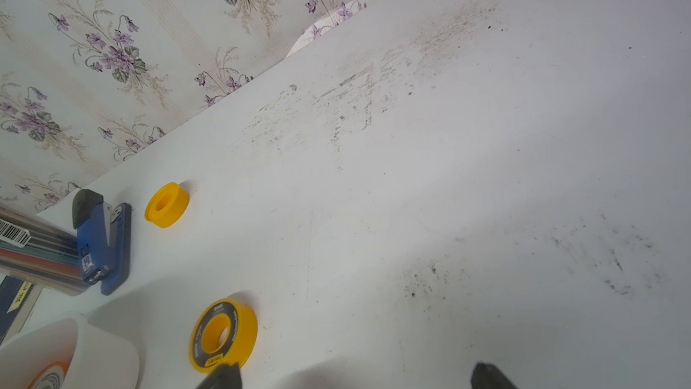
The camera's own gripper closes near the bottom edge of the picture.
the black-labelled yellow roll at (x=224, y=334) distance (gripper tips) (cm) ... 20.6
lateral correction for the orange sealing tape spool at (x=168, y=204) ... left
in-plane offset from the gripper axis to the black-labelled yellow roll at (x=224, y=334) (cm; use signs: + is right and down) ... (-10.5, 12.4)
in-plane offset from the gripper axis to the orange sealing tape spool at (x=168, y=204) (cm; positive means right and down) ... (-23.3, 9.8)
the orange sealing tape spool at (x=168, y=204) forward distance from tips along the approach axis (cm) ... 29.5
